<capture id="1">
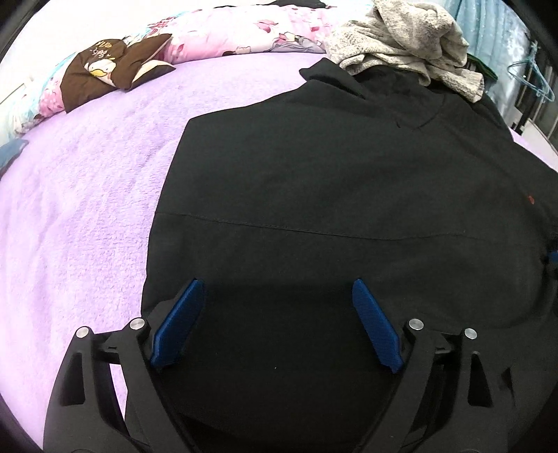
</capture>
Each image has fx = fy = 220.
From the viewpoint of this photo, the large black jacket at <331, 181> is 14.2 centimeters away.
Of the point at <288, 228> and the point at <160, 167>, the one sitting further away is the point at <160, 167>.
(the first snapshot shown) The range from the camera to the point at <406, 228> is 12.7 centimeters.
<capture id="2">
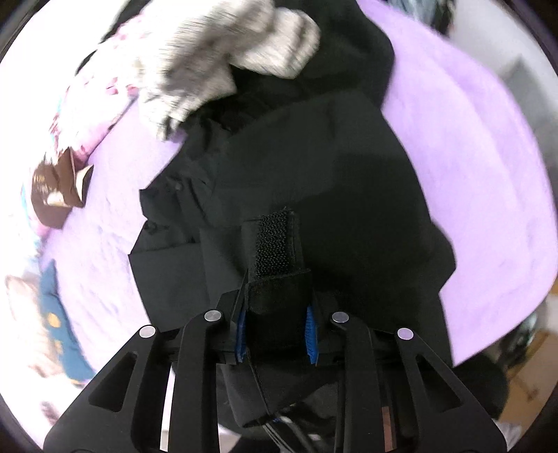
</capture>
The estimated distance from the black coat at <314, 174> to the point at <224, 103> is 20.9 centimeters.
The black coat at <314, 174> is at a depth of 27.2 centimeters.
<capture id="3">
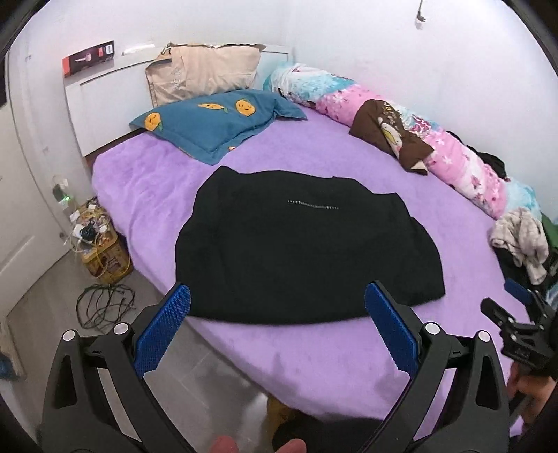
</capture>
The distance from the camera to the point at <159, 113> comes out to 63.8 centimeters.
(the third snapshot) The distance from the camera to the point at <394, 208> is 48.3 centimeters.
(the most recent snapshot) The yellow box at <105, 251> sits 62.9 centimeters from the camera.
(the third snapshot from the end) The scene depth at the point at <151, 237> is 13.1 centimeters.
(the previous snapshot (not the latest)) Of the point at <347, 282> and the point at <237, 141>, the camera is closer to the point at <347, 282>.
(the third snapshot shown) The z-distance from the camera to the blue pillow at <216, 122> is 67.0 centimeters.
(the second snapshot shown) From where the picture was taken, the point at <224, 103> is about 32.2 centimeters away.
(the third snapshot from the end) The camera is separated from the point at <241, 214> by 13.6 centimeters.
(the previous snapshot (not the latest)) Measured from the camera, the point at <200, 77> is 23.9 centimeters away.
